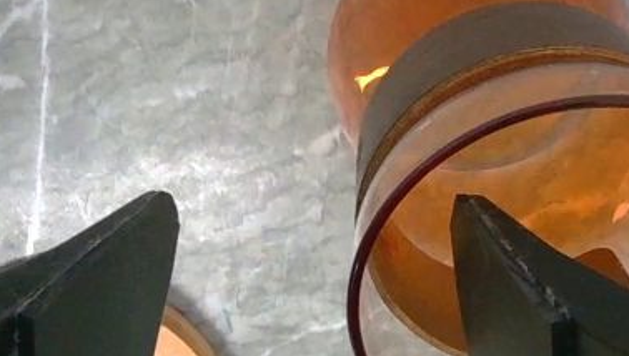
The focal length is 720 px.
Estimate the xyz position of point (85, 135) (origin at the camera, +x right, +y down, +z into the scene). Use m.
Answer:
(-0.078, -0.015, 0.248)

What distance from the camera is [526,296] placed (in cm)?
9.0

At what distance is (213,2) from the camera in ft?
0.739

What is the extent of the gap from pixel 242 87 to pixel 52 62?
6.3cm

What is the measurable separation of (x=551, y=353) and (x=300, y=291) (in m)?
0.194

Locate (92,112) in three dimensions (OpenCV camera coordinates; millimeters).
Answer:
(-74, -22, 244)

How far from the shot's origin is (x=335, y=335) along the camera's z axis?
27.7cm

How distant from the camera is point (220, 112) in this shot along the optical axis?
241 mm

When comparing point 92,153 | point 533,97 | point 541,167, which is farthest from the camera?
point 92,153

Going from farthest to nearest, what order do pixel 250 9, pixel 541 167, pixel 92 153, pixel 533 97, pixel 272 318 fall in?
pixel 272 318
pixel 92 153
pixel 250 9
pixel 541 167
pixel 533 97

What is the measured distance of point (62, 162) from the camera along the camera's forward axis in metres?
0.253

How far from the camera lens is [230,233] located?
0.261 metres

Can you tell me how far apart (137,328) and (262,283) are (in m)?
0.144

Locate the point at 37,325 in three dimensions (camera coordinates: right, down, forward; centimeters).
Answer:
(-3.2, 1.7, 8.5)

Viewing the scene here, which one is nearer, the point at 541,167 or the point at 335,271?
the point at 541,167

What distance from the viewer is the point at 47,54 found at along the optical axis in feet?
0.774

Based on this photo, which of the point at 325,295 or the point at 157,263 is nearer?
the point at 157,263

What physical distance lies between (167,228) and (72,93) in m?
0.114

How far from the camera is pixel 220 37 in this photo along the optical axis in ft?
0.754

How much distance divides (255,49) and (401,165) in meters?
0.109

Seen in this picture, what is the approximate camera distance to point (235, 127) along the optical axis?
243 millimetres

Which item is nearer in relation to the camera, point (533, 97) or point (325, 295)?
point (533, 97)

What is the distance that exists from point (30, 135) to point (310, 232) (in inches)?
3.99
